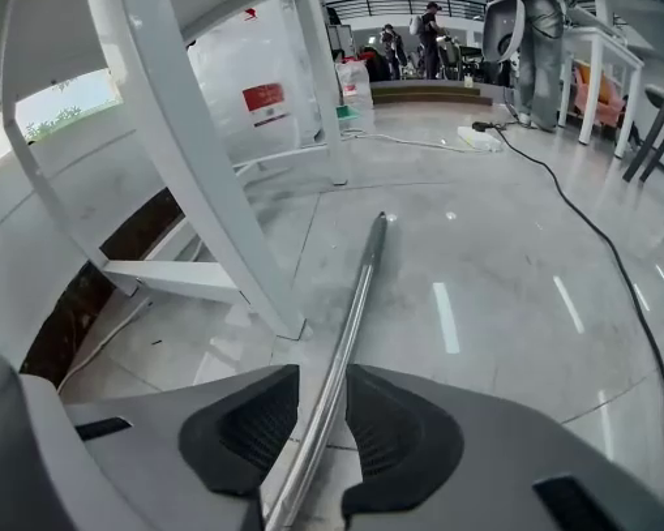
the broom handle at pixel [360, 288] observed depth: 19.5 centimetres.
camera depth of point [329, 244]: 26.7 centimetres.
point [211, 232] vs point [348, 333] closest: Point [211, 232].
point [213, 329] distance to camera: 20.4 centimetres.
